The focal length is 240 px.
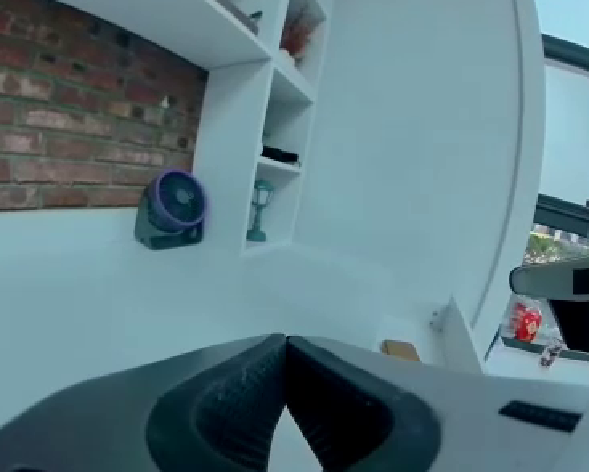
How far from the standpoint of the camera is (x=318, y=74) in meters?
0.737

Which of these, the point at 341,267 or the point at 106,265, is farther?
the point at 341,267

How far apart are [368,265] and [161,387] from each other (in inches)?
29.42

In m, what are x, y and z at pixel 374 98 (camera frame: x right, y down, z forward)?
(0.281, -0.469, 0.742)

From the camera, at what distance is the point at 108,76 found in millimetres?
426

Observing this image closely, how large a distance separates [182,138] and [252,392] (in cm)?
79.5

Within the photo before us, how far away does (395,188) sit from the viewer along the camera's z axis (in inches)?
30.65

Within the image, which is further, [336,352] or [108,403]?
[336,352]

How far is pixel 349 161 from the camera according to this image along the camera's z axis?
80.0 centimetres

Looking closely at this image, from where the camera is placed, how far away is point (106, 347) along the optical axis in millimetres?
217

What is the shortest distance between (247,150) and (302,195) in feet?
1.083

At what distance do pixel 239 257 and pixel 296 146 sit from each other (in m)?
0.434

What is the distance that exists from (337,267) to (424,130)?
0.544m

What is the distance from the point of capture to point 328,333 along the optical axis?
1.171 feet

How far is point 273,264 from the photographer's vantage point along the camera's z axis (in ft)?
2.006

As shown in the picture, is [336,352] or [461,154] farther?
[461,154]

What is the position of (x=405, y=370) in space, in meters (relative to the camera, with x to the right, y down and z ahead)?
(0.038, 0.046, 0.074)

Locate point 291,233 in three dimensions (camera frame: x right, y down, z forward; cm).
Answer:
(-1.1, -0.8, 85.7)

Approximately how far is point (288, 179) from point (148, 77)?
535 mm

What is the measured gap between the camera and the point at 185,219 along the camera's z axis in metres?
0.552

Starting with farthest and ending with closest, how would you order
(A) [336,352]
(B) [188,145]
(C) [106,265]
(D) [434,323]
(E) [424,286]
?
(E) [424,286]
(B) [188,145]
(D) [434,323]
(C) [106,265]
(A) [336,352]

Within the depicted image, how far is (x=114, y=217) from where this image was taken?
49.8 cm

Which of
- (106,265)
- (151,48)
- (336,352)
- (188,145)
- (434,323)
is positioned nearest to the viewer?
(336,352)
